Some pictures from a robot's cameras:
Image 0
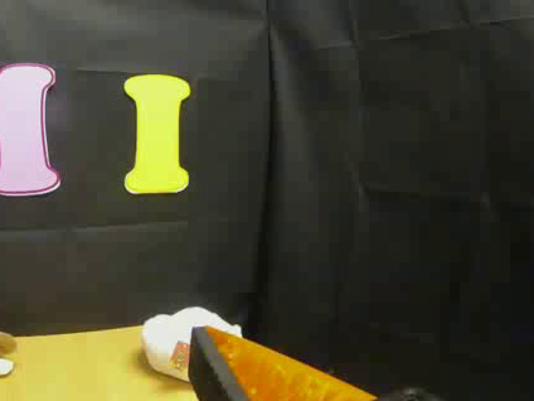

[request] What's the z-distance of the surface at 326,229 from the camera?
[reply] It's about 105.0 cm away.
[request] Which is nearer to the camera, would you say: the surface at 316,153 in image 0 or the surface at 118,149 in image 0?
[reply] Going with the surface at 118,149 in image 0.
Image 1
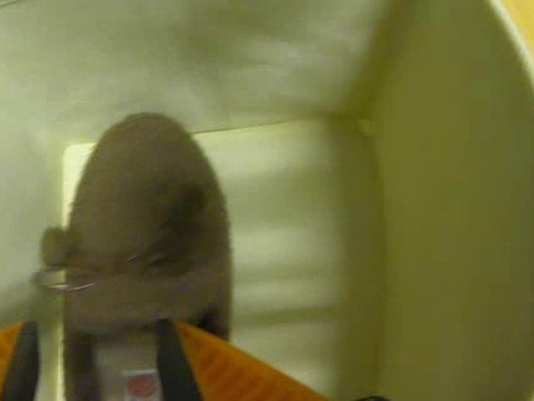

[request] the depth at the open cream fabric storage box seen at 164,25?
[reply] I'd estimate 14.1 cm.
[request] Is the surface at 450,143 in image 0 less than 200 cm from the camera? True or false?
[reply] true
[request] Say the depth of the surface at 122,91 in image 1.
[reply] Depth: 18.6 cm.
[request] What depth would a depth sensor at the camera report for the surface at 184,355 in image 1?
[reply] The camera is 11.8 cm from the surface at 184,355 in image 1.
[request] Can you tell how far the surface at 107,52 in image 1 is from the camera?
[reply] Looks like 15.1 cm.
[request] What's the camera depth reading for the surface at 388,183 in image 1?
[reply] 23.6 cm.
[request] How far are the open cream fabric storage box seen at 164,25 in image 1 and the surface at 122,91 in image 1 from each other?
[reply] Just about 5.8 cm.
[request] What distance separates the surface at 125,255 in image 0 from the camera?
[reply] Close to 90.3 cm.
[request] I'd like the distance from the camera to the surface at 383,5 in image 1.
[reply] Roughly 14.9 cm.
